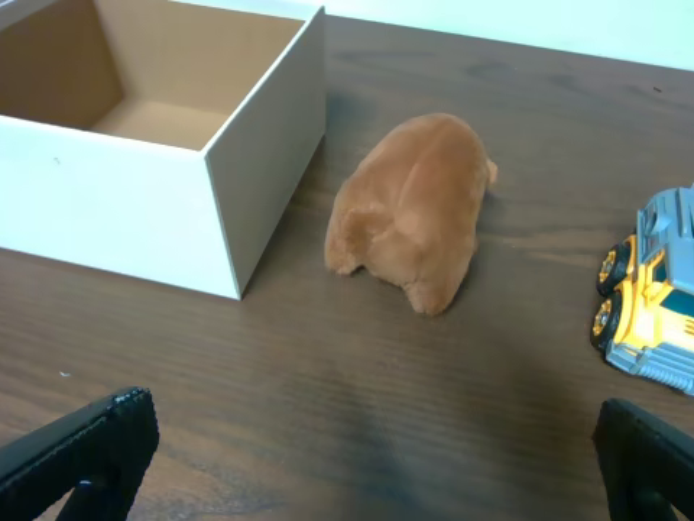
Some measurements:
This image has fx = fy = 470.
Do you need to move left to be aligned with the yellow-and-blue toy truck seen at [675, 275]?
No
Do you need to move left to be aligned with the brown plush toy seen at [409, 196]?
No
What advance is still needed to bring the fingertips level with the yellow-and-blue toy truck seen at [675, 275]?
126 millimetres
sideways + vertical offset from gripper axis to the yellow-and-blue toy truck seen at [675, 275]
143 millimetres to the right, 28 millimetres down
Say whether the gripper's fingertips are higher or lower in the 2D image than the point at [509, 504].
Higher
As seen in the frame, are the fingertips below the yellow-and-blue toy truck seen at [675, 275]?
Yes
